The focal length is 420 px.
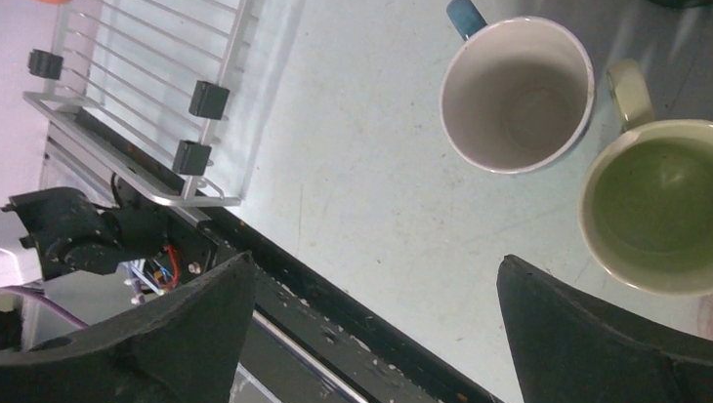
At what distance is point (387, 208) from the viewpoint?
0.38 metres

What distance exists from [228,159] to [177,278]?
16.3cm

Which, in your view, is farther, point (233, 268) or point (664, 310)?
point (664, 310)

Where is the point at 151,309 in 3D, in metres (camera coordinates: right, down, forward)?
(-0.046, 0.024, 0.096)

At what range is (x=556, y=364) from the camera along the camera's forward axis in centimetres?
9.7

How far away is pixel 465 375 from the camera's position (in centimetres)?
34.8

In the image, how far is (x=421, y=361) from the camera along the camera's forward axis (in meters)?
0.38

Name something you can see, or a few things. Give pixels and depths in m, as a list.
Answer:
- pale green mug [681, 205]: 0.260 m
- light blue mug [515, 93]: 0.298 m

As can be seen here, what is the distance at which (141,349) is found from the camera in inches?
3.08

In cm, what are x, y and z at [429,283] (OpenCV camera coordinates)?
(6.4, 7.1, 36.1)

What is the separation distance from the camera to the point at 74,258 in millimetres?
421

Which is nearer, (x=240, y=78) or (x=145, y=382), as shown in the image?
(x=145, y=382)

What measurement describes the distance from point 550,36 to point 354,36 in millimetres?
210

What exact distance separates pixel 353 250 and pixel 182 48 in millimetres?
324

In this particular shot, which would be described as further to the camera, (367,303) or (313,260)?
(313,260)

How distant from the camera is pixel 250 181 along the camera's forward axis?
0.47 metres

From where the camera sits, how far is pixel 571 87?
10.36 inches

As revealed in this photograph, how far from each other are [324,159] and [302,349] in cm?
19.9
